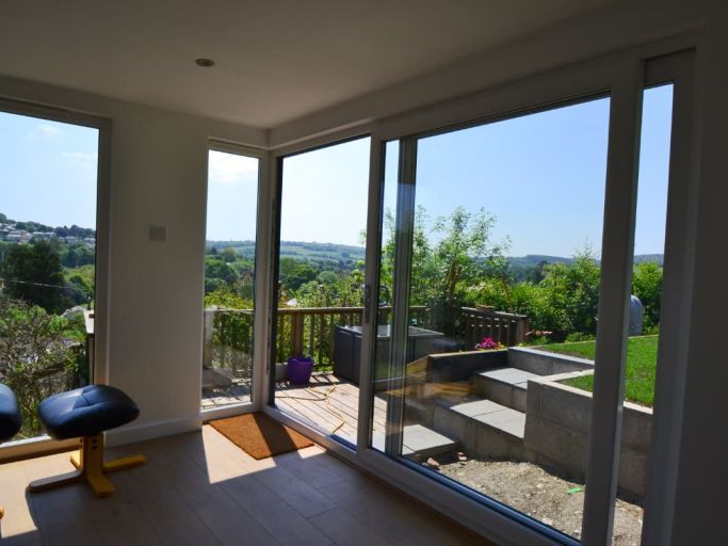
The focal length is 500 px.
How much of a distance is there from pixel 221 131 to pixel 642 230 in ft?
9.64

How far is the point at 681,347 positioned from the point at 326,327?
3.65m

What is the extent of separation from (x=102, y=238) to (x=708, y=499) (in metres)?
3.46

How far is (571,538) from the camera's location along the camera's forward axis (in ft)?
7.11

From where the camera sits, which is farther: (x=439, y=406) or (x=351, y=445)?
(x=351, y=445)

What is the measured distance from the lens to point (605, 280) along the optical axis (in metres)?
1.99

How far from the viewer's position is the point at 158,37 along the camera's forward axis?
7.32 ft

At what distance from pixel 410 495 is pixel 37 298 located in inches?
103

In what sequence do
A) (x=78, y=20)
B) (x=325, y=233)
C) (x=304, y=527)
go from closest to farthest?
(x=78, y=20) < (x=304, y=527) < (x=325, y=233)

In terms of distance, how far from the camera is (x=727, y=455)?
5.36 feet

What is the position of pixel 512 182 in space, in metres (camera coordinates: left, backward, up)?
(-0.70, -2.39, 0.43)

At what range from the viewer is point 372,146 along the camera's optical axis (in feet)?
10.2

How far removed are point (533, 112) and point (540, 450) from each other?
5.03ft

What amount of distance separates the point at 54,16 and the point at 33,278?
176 centimetres

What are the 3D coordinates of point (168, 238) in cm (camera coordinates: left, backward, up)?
(141, -355, 25)

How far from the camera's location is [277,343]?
4.63 m

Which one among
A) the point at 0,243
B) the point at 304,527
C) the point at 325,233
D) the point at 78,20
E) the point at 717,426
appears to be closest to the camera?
the point at 717,426

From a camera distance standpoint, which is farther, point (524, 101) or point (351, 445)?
point (351, 445)

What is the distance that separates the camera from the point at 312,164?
3.81m

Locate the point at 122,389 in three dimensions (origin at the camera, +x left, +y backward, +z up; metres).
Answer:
(1.68, -3.40, -0.81)

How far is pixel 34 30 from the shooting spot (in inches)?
86.0

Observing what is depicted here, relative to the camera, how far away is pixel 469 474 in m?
2.58
